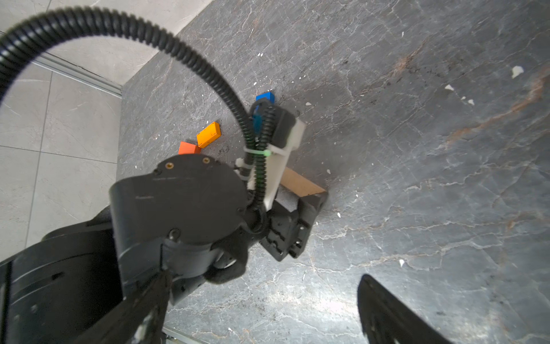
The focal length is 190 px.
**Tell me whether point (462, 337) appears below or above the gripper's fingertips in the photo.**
Below

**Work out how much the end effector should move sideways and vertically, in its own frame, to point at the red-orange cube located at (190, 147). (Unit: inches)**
6.3 inches to the left / 2.3 inches down

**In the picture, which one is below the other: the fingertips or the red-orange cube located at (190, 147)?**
The fingertips

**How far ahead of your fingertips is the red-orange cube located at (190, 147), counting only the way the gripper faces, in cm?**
Approx. 35.0 centimeters

